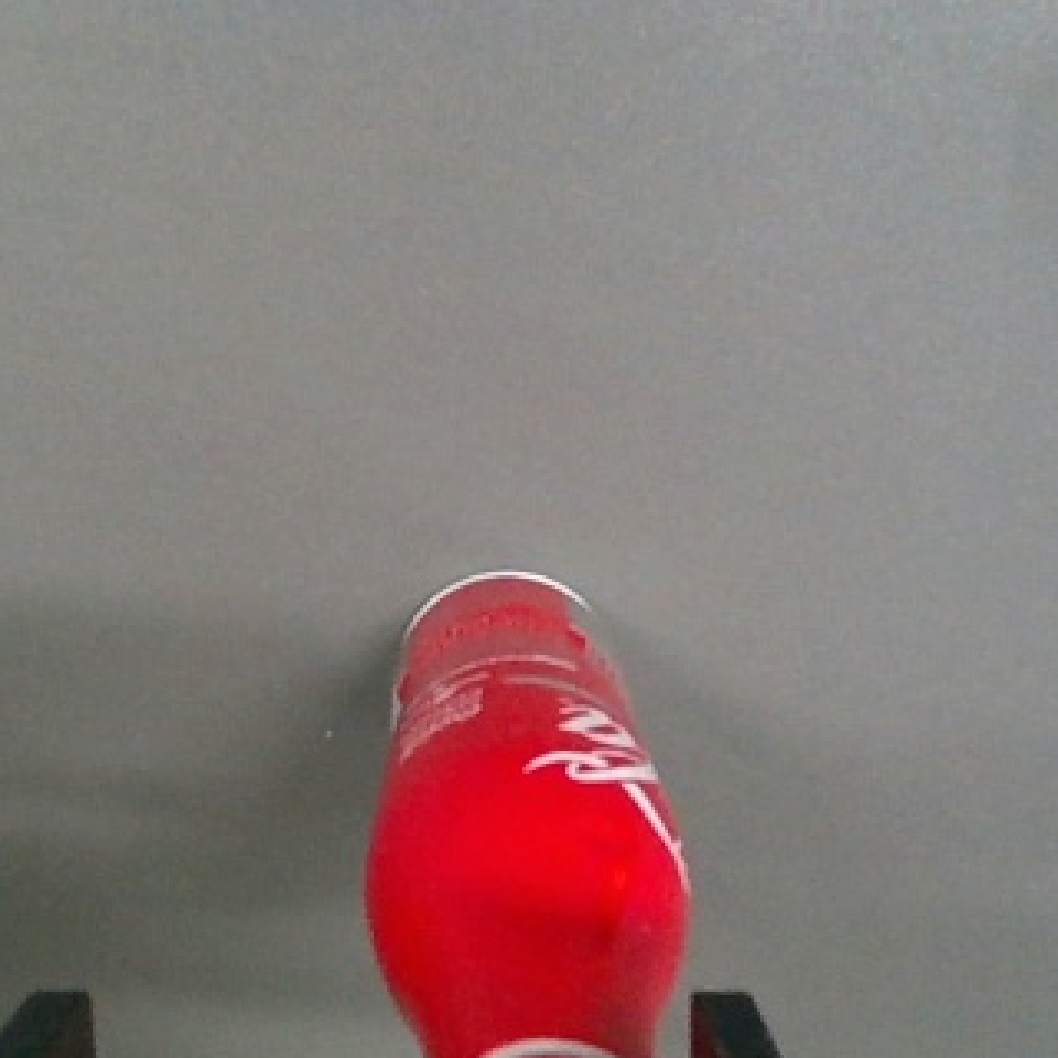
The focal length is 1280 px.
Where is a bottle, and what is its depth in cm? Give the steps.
Position in the image: (524, 871)
Edge pixels: (381, 965), (679, 965)
Size in the image = 679 − 381 = 298 px
Physical size ≈ 4.5 cm
Depth = focal length × physical size ÷ size in the image = 1280 × 4.5 ÷ 298 = 19.3 cm
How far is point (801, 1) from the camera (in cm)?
27.0
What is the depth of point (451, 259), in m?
0.283
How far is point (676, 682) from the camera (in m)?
0.311
